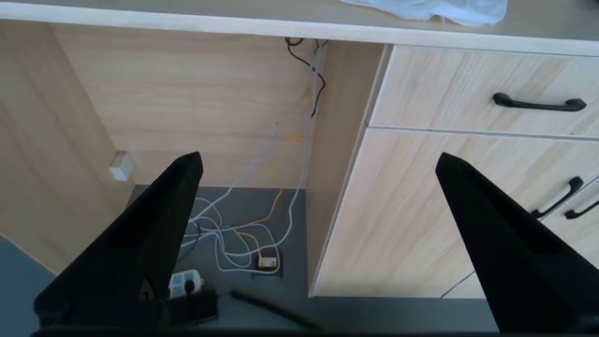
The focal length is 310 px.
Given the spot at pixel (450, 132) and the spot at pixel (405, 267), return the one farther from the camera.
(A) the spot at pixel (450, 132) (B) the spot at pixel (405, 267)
B
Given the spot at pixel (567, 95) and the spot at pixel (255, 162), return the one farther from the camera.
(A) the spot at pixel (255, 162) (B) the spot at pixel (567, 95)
A
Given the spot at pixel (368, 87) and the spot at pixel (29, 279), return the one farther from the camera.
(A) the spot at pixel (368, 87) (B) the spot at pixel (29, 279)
B
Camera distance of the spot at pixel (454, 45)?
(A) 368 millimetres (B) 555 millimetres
A
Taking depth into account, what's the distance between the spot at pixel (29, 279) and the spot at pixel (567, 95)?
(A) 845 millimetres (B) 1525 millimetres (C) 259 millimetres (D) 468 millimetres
B
